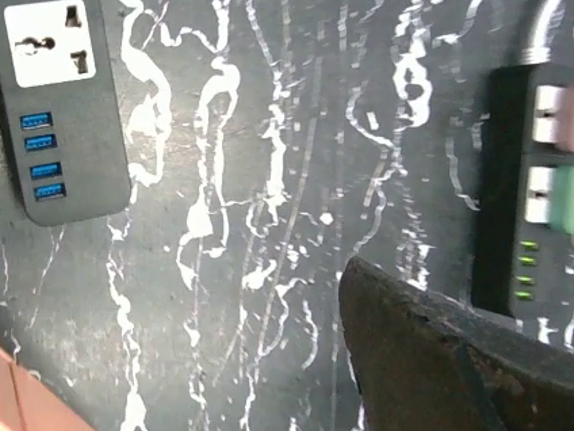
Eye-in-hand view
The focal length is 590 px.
[request] I want to know how far the spare strip at (48, 38) is from the camera. Use meters. A rough figure will do.
[reply] 0.24 m
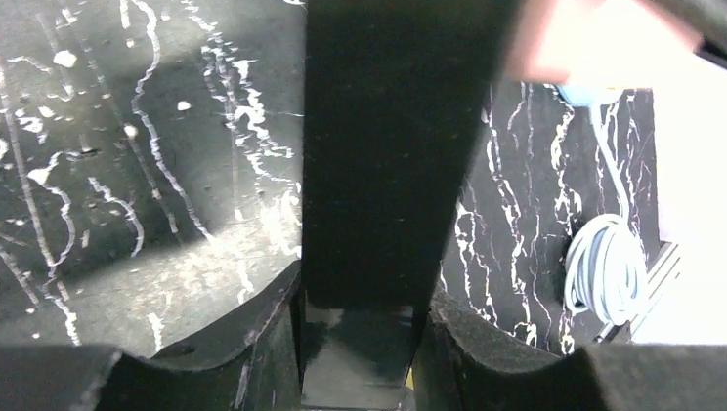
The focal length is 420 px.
[request] I want to know how far pixel (378, 364) is from the camera. Use meters. A rough figure will do.
[reply] 0.11 m
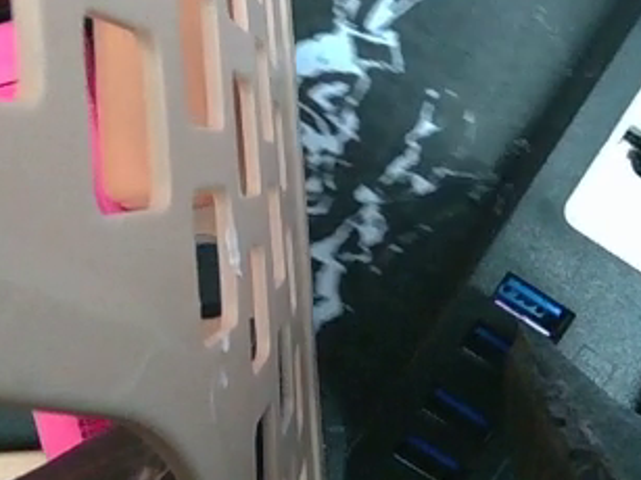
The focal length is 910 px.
[request] I want to know how far pixel (550, 109) is from the camera. Use meters. A rough figure will do.
[reply] 0.17 m
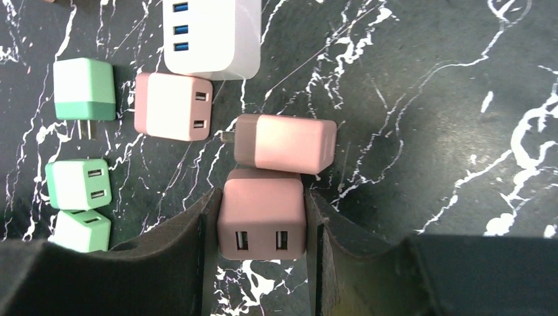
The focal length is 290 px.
[request] I want to know how far the white socket strip at (210, 36) is from the camera. Use meters. A rough figure will do.
[reply] 0.16 m
